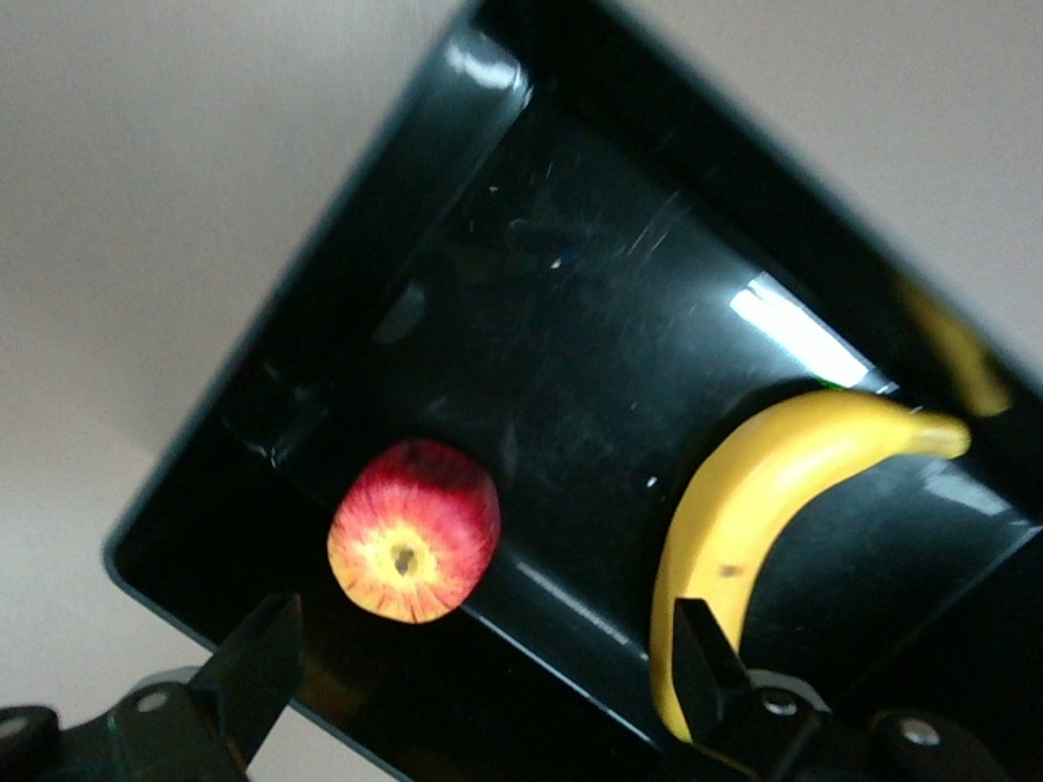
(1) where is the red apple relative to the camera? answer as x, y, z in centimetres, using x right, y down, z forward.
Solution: (-4.2, 5.0, 23.7)
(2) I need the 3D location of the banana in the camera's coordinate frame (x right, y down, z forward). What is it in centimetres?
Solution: (9.5, 4.9, 25.1)
